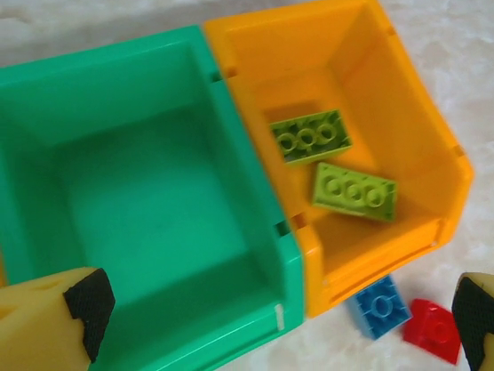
Putting the small green brick seen at (342, 190) and the small red lego seen at (431, 330) in a lunchbox without changing their sideways order in the image, on which side does the small green brick seen at (342, 190) end up: left or right? left
If the small red lego seen at (431, 330) and the small green brick seen at (342, 190) were packed into a tray keeping their left-to-right order from the photo, which end would the small red lego seen at (431, 330) go in, right or left? right
